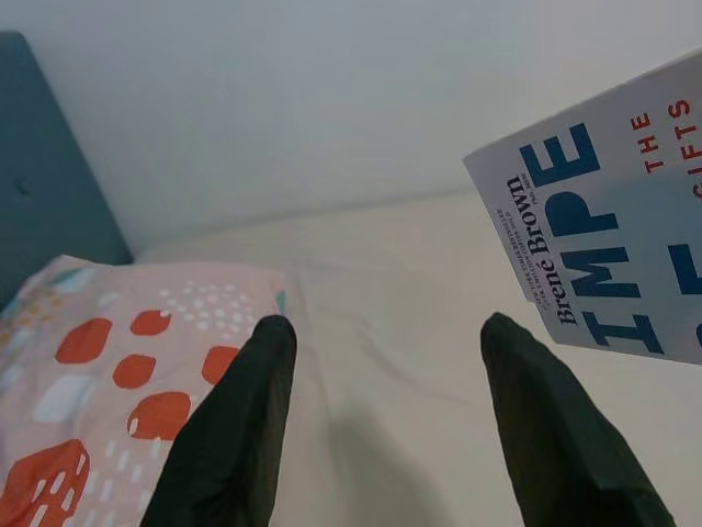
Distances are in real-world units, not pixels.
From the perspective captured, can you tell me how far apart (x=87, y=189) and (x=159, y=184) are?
0.422 feet

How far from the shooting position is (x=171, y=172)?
35.37 inches

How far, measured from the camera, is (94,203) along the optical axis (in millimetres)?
863

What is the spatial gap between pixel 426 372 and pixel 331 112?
1.812ft

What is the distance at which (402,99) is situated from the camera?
2.947ft

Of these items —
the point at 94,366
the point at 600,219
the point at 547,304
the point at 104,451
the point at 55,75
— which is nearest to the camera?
the point at 600,219

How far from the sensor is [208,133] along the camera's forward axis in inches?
34.51

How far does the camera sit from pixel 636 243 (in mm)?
225

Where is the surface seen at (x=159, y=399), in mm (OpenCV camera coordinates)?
(-190, 133, 436)

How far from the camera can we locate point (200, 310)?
55.9 centimetres

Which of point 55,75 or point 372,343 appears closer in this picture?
point 372,343

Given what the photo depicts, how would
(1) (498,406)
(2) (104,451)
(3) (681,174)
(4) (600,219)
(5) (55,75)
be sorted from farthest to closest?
(5) (55,75), (2) (104,451), (4) (600,219), (3) (681,174), (1) (498,406)

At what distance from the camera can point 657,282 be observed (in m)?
0.233

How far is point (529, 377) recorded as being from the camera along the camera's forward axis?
3.15 inches

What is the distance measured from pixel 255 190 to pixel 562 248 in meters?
0.767

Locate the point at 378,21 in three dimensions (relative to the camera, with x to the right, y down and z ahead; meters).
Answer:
(0.045, -0.447, 0.828)

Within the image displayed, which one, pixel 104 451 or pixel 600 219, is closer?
pixel 600 219

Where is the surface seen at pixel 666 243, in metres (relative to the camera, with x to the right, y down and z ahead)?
(0.152, -0.009, 0.217)

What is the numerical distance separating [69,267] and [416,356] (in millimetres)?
511

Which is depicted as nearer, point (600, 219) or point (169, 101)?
point (600, 219)

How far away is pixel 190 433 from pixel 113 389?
0.434 meters

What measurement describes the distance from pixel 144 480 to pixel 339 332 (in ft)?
1.145

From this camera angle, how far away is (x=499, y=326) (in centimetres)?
9.8
